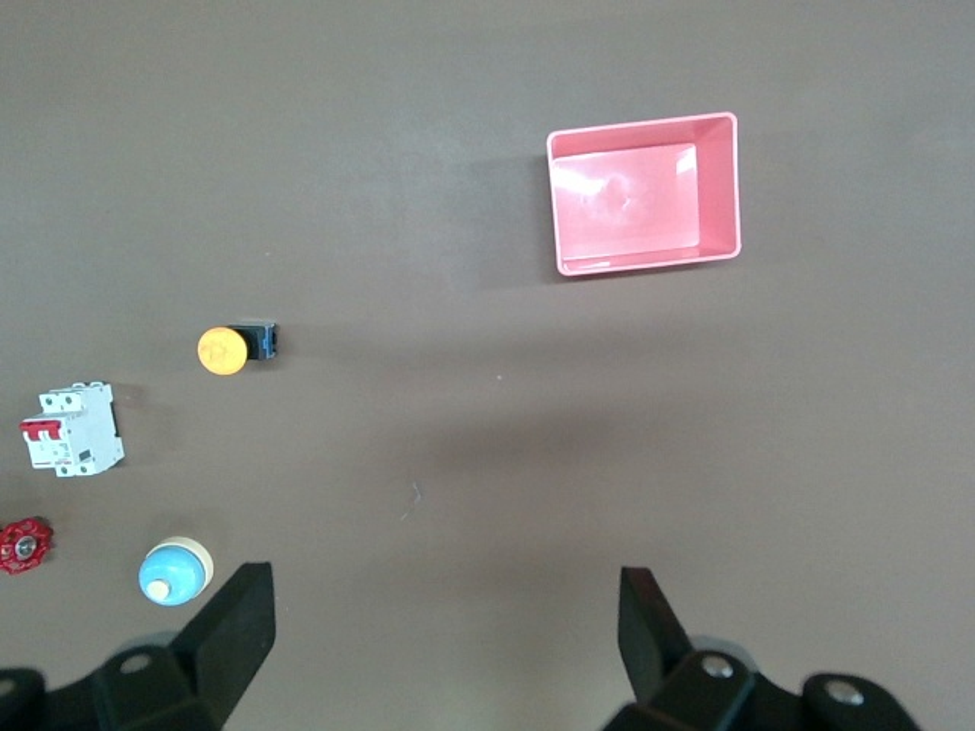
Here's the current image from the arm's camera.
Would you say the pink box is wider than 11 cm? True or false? true
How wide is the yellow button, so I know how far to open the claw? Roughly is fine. 4 cm
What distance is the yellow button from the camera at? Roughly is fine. 47 cm
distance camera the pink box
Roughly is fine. 52 cm
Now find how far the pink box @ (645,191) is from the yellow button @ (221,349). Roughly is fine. 38 cm
